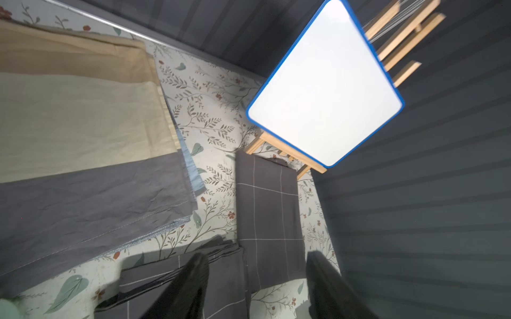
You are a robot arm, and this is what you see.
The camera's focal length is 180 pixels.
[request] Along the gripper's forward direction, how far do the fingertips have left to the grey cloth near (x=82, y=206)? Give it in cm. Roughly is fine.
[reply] 9 centimetres or so.
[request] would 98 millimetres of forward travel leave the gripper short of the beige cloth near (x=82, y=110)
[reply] Yep.
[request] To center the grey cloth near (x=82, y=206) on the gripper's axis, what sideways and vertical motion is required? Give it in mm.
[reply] The sideways and vertical offset from the gripper's axis to the grey cloth near (x=82, y=206) is 191 millimetres to the left and 46 millimetres down.
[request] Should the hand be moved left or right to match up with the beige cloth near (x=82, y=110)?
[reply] Left, that's it.
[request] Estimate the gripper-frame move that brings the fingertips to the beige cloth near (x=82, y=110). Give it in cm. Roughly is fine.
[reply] It's 21 centimetres to the left, 4 centimetres up and 16 centimetres forward.
